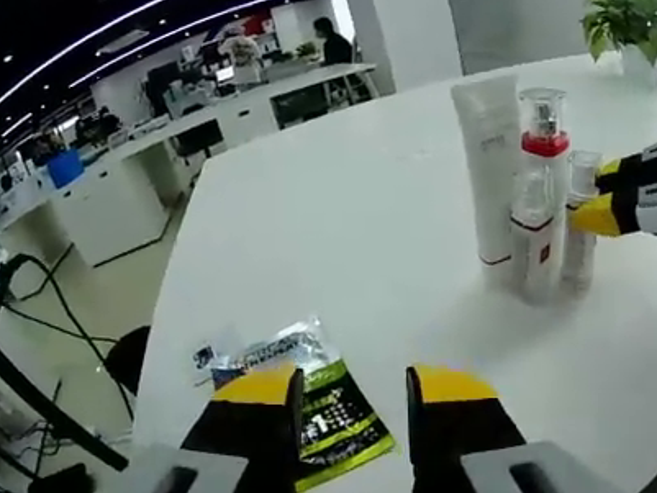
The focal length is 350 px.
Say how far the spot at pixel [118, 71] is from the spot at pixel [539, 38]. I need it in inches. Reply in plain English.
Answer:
The distance from the spot at pixel [118, 71] to the spot at pixel [539, 38] is 226.6 in.
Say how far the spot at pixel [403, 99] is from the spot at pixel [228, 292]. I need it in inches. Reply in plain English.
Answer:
The distance from the spot at pixel [403, 99] to the spot at pixel [228, 292] is 34.2 in.
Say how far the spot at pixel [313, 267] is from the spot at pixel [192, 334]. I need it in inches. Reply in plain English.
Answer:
The distance from the spot at pixel [313, 267] to the spot at pixel [192, 334] is 6.5 in.
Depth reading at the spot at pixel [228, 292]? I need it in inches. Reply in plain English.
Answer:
In camera coordinates, the spot at pixel [228, 292] has a depth of 16.6 in.
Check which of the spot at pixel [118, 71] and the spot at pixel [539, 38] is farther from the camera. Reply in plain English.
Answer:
Seen from the camera, of the spot at pixel [118, 71] and the spot at pixel [539, 38] the further one is the spot at pixel [118, 71].
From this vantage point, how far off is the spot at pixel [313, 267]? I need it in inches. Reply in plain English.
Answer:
The camera is separated from the spot at pixel [313, 267] by 16.3 in.
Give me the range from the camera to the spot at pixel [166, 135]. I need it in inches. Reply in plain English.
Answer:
The spot at pixel [166, 135] sits 90.7 in from the camera.
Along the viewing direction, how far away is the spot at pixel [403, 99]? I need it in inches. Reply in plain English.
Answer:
The camera depth at the spot at pixel [403, 99] is 39.8 in.
